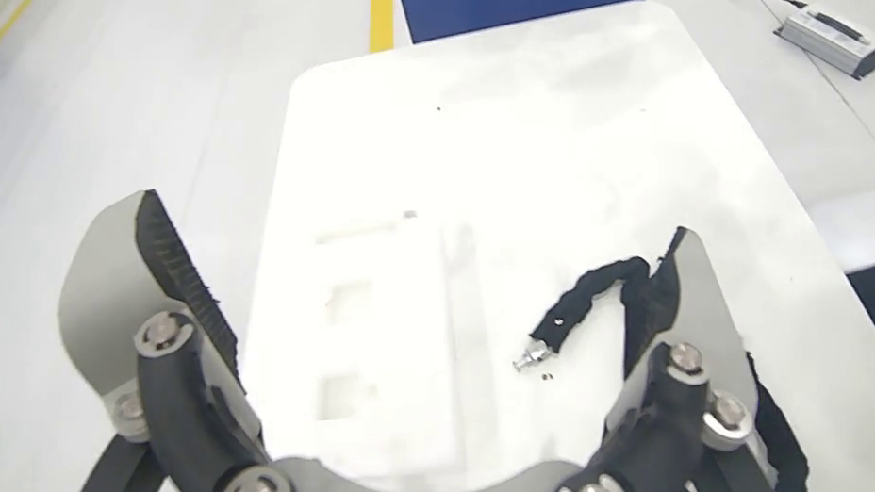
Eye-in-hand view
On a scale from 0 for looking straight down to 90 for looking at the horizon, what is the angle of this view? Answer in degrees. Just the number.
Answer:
32
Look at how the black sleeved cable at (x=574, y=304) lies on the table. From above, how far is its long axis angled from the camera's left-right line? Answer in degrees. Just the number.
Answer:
34
